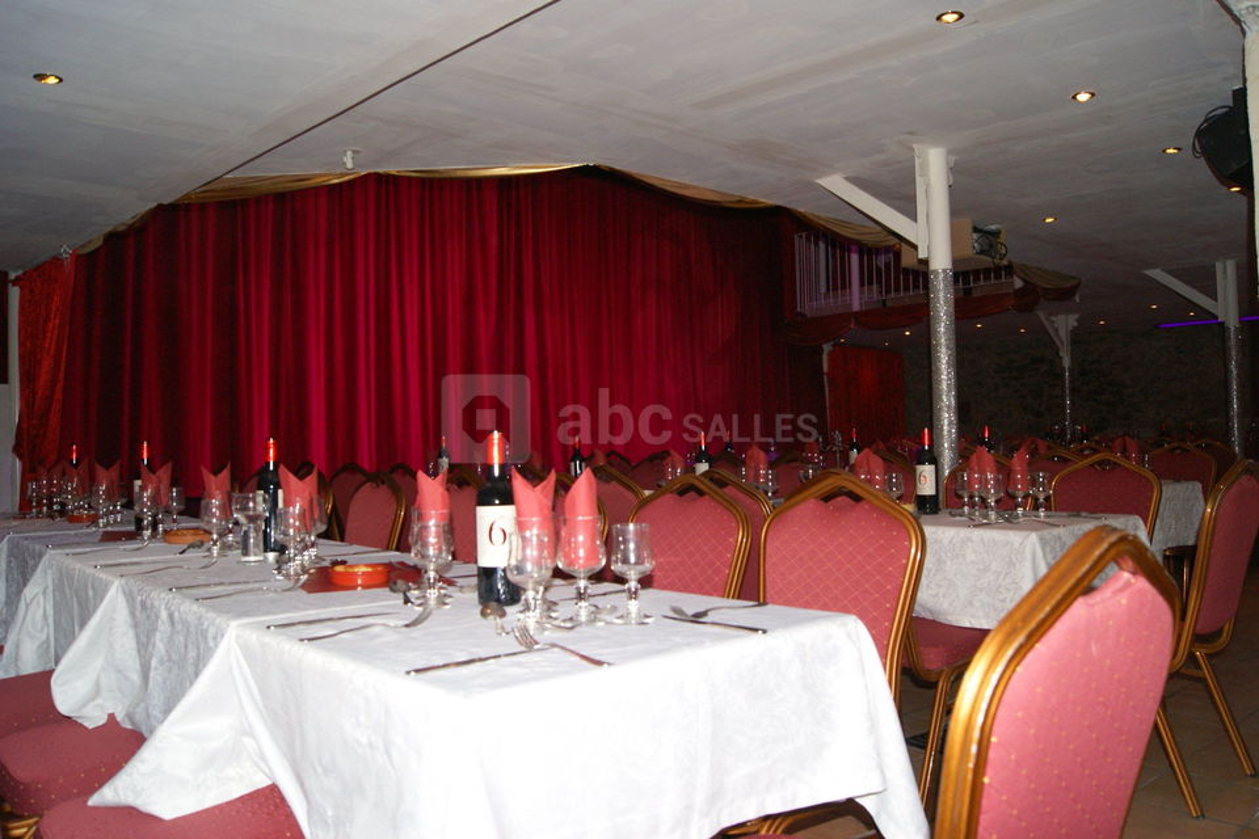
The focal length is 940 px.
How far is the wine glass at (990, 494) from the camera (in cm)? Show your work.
Edge pixels: (992, 472), (992, 522)
True size: about 15.8 cm
Size in the image = 522 - 472 = 50 px
Distance = focal length * true size / size in the image = 940 * 15.8 / 50 = 297.0 cm
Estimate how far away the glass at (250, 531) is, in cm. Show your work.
Edge pixels: (247, 492), (252, 562)
True size: about 17.4 cm
Size in the image = sqrt((252 - 247)^2 + (562 - 492)^2) = 70 px
Distance = focal length * true size / size in the image = 940 * 17.4 / 70 = 233.7 cm
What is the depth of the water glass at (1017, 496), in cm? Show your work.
Edge pixels: (1019, 472), (1014, 520)
True size: about 16.1 cm
Size in the image = sqrt((1019 - 1014)^2 + (520 - 472)^2) = 48 px
Distance = focal length * true size / size in the image = 940 * 16.1 / 48 = 315.3 cm
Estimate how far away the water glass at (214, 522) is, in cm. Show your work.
Edge pixels: (209, 495), (218, 557)
True size: about 16.2 cm
Size in the image = sqrt((218 - 209)^2 + (557 - 495)^2) = 63 px
Distance = focal length * true size / size in the image = 940 * 16.2 / 63 = 241.7 cm
